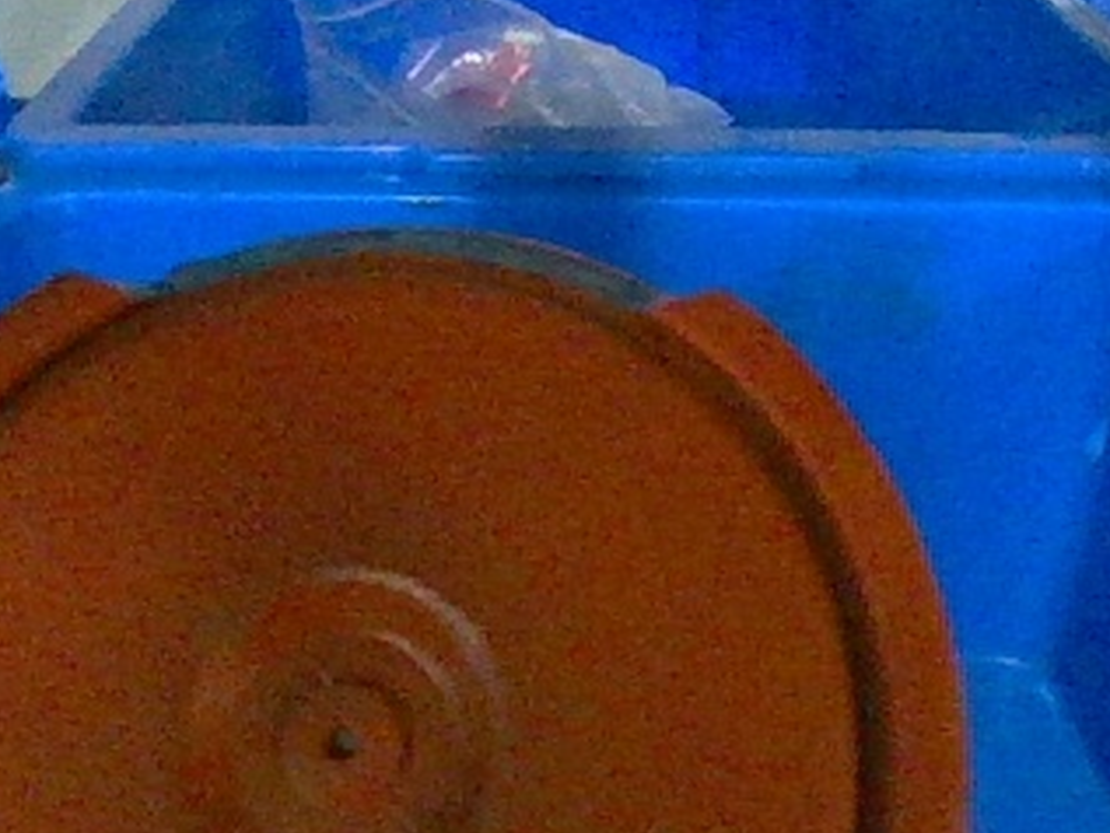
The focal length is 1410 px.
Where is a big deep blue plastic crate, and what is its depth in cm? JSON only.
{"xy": [772, 26], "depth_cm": 82.1}
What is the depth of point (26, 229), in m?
0.367
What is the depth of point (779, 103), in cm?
83.8
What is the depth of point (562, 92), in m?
0.610
